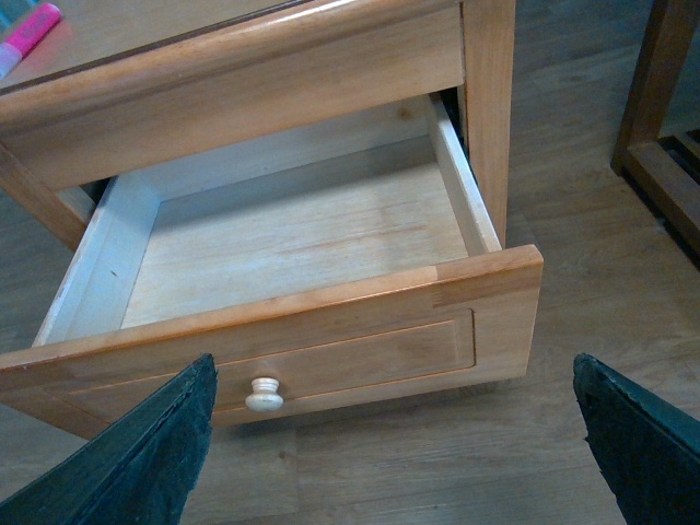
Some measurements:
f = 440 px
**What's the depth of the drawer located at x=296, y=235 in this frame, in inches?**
17.0 inches

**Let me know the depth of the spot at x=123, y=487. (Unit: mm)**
69 millimetres

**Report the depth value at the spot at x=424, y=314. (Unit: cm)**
24.9 centimetres

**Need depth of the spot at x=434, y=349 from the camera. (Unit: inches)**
11.0 inches

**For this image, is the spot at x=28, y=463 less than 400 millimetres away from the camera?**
No

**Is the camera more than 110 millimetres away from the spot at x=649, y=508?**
No

